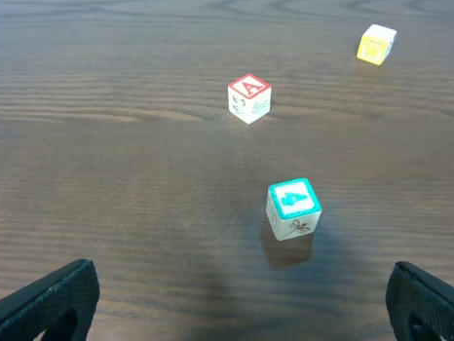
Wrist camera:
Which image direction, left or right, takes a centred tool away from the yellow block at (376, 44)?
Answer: left
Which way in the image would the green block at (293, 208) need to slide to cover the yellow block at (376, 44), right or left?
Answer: right
